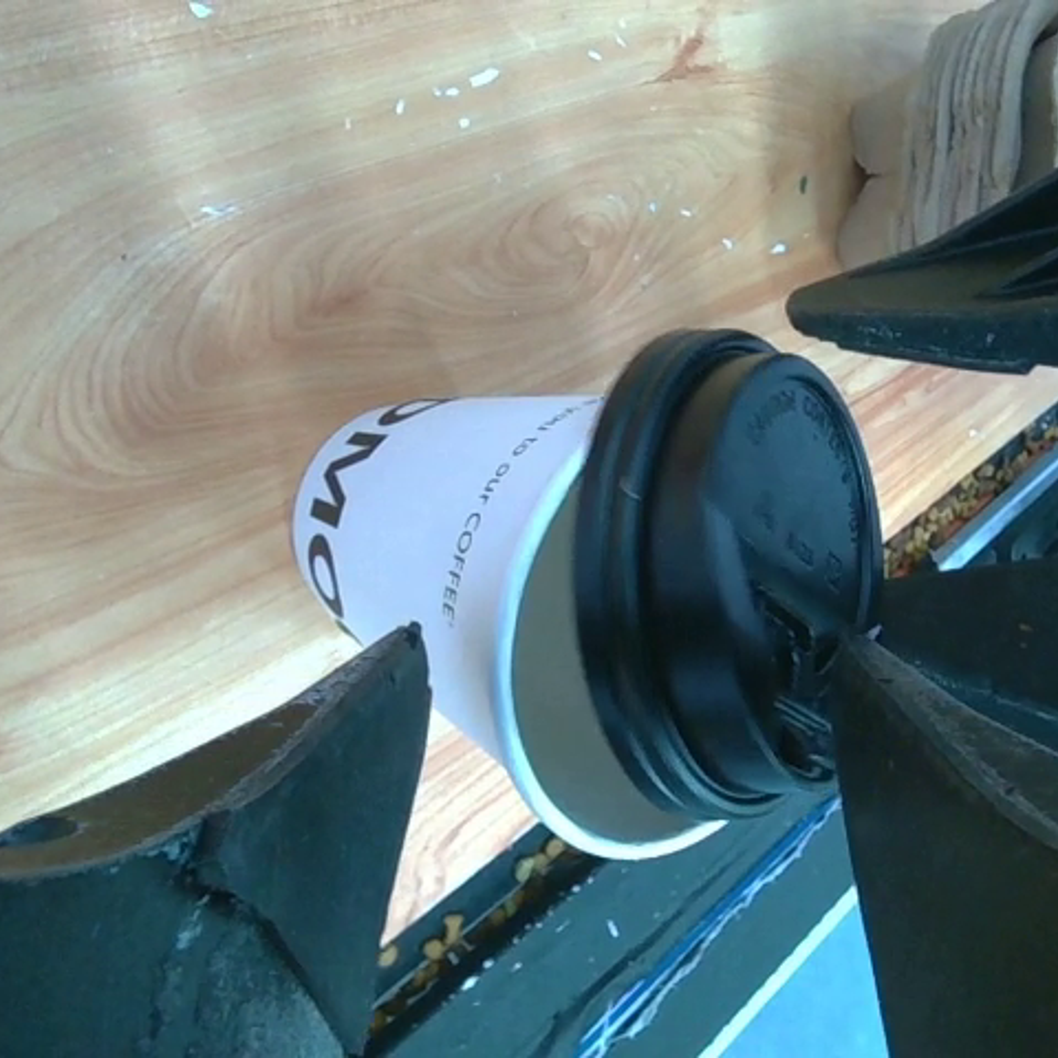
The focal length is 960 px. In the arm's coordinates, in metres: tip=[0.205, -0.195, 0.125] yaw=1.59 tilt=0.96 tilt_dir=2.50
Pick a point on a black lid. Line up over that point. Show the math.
Black lid: pixel (728, 523)
Spot straight below the gripper: (629, 649)
Gap right in the picture ≈ 0.012 m
Gap up in the picture ≈ 0.020 m
Picture right, in the arm's axes = (cos(yaw), sin(yaw)) = (cos(1.59), sin(1.59)) = (-0.019, 1.000)
Picture up, in the arm's axes = (-sin(yaw), cos(yaw)) = (-1.000, -0.019)
Move = gap right · picture right + gap up · picture up = 0.012 · (-0.019, 1.000) + 0.020 · (-1.000, -0.019) = (-0.020, 0.012) m
Target = tip + move = (0.205, -0.195) + (-0.020, 0.012) = (0.185, -0.183) m
Distance to move = √((-0.020)² + 0.012²) = 0.023 m
Already lined up (within 0.02 m)? 0.023 ≥ 0.02, so no
